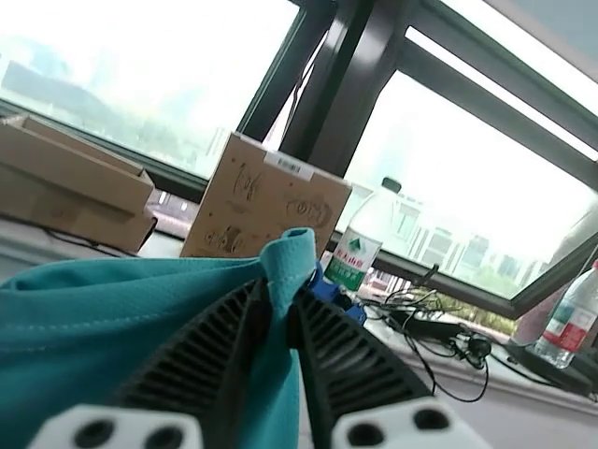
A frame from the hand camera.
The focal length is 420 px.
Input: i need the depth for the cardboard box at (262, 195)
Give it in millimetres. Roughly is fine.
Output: approx. 612 mm
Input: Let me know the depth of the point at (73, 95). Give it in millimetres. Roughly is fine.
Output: approx. 718 mm
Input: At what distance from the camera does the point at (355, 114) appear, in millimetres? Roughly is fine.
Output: approx. 679 mm
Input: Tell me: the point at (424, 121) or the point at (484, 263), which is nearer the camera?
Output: the point at (424, 121)
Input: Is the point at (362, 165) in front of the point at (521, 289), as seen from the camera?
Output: yes
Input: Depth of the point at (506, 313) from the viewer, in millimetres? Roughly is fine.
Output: approx. 1051 mm
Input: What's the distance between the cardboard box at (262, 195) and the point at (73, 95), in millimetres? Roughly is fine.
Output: approx. 383 mm
